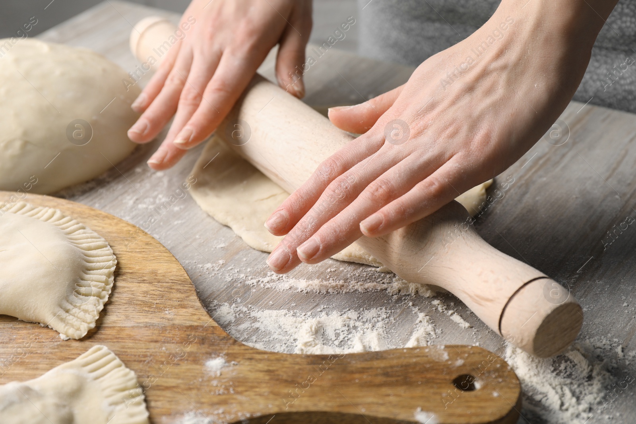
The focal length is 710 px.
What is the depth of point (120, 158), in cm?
57.4
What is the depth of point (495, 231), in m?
0.489
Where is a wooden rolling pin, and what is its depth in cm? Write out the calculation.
Location: (407, 246)
Edge pixels: (133, 30), (569, 341)
Apparent span = sqrt((569 - 133)**2 + (341 - 30)**2) = 536 px
True span ~ 31.0 cm
Distance from the camera = focal length * true span / apparent span = 710 * 31.0 / 536 = 41.1 cm
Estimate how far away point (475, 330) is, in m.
0.426
